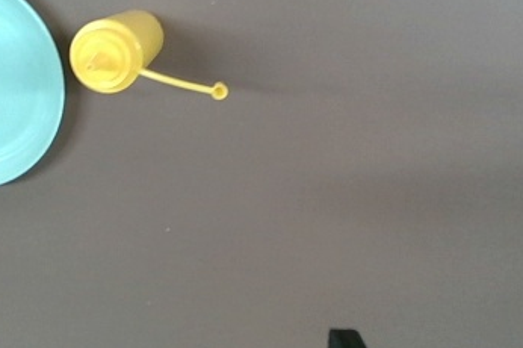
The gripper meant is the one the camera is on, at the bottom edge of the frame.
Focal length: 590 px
- how far r the fingers from the yellow bottle seen at (114, 49)
- 24 cm
